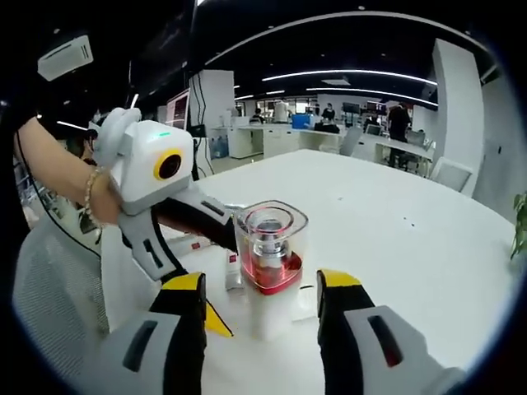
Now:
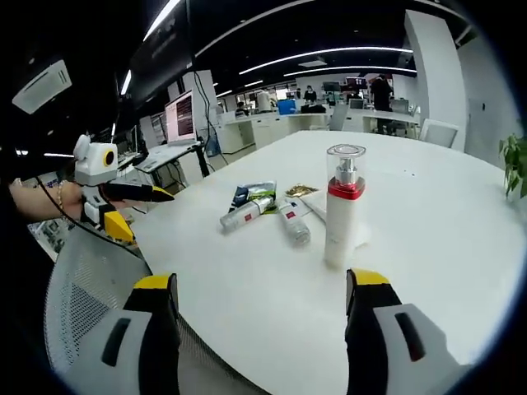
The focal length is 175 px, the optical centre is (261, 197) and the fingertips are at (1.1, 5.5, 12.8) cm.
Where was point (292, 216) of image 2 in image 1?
[234, 261]
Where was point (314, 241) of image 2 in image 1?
[247, 301]
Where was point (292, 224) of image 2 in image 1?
[233, 270]
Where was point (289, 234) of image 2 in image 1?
[227, 280]
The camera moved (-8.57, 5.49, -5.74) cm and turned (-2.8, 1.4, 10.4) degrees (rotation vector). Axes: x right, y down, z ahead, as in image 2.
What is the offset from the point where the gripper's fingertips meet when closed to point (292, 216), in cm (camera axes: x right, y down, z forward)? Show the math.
Same point in image 1: (234, 261)
Lens distortion: small
Corrected for the turn = (234, 261) rotated by (2.8, -1.4, -10.4) degrees = (241, 256)
Parallax in x = 241 - 292 = -51 px
Pixels from centre = 241 - 261 = -20 px
Depth = (focal length * move right - pixels from centre * move ahead) / parallax = (175 * (-8.57) - (-20) * (-5.74)) / (-51) = (-1499.75 - 114.8) / (-51) = -1614.55 / (-51) = 31.7 cm
Right of the camera ~ 5.8 cm
Down from the camera ~ 3.4 cm
Offset = (right, down, depth) - fingertips = (5.8, 3.4, 31.7) - (1.1, 5.5, 12.8) = (4.7, -2.1, 18.9) cm
Between the fingers? no
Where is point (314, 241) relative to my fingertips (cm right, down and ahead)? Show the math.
Same point in image 1: (247, 301)
Lens distortion: noticeable, but triangulation still works here
Corrected for the turn = (247, 301) rotated by (2.8, -1.4, -10.4) degrees = (261, 291)
Parallax in x = 261 - 314 = -53 px
Pixels from centre = 261 - 261 = 0 px
Depth = (focal length * move right - pixels from centre * move ahead) / parallax = (175 * (-8.57) - 0 * (-5.74)) / (-53) = (-1499.75 - 0) / (-53) = -1499.75 / (-53) = 28.3 cm
Right of the camera ~ 9.1 cm
Down from the camera ~ 7.5 cm
Offset = (right, down, depth) - fingertips = (9.1, 7.5, 28.3) - (1.1, 5.5, 12.8) = (8.0, 2.0, 15.5) cm
Between the fingers? no
